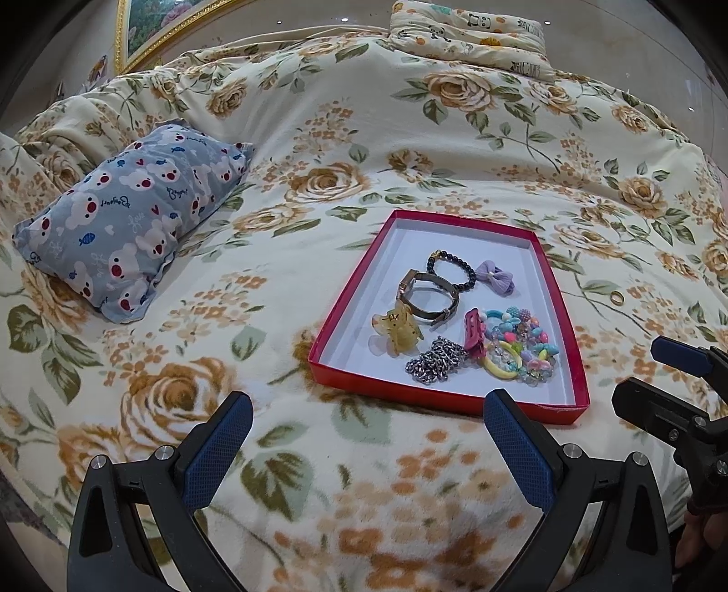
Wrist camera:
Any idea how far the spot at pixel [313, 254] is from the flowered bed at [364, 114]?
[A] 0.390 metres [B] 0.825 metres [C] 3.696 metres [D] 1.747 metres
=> A
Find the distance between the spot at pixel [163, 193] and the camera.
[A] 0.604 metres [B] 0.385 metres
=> B
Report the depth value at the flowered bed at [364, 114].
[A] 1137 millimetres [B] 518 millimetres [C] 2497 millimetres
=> B
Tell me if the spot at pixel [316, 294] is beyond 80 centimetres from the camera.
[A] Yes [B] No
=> B
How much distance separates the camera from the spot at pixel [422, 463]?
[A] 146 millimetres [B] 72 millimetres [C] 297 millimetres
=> A
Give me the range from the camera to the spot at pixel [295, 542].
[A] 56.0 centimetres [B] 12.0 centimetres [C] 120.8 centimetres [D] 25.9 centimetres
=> B
